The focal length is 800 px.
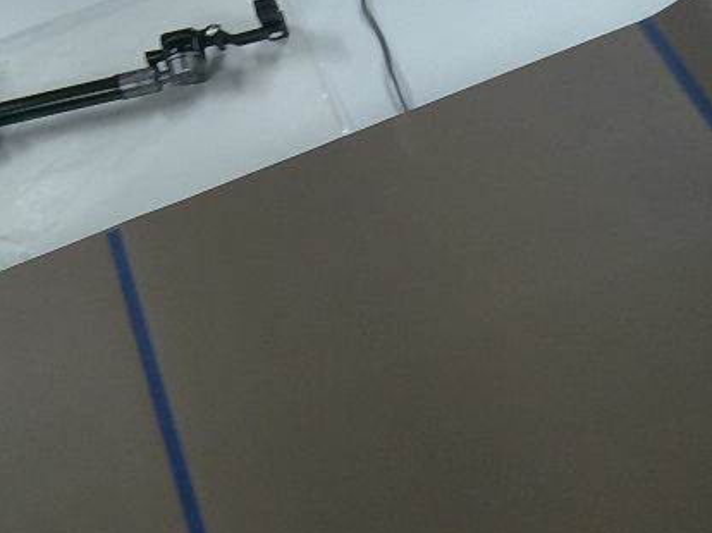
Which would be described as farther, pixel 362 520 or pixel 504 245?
pixel 504 245

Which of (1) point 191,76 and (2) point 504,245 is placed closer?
(2) point 504,245

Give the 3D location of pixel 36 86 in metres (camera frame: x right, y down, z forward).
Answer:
(-0.262, -0.148, 0.659)

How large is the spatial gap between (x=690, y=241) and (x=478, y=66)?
0.21 m

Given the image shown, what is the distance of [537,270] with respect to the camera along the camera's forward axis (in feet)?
1.62

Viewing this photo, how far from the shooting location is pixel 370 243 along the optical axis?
517 mm

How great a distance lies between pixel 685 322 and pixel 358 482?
0.21 m

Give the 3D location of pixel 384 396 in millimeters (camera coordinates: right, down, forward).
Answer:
(17, 77, 476)

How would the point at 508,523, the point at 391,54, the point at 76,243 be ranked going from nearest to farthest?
the point at 508,523, the point at 76,243, the point at 391,54

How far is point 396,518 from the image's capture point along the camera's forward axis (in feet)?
1.47

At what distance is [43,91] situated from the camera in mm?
638

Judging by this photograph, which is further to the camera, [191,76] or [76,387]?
[191,76]

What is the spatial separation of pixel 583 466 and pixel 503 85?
0.852 feet

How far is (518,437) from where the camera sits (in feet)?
1.50

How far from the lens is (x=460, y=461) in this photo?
0.46 m

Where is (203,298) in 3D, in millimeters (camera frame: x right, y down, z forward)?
(-98, 21, 517)

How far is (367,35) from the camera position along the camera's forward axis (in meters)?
0.64

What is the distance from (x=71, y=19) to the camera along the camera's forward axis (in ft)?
2.24

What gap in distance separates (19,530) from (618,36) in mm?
500

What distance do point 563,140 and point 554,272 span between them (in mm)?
95

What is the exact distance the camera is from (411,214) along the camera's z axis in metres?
0.52

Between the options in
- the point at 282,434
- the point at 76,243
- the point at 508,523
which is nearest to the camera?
the point at 508,523

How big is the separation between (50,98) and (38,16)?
0.340ft
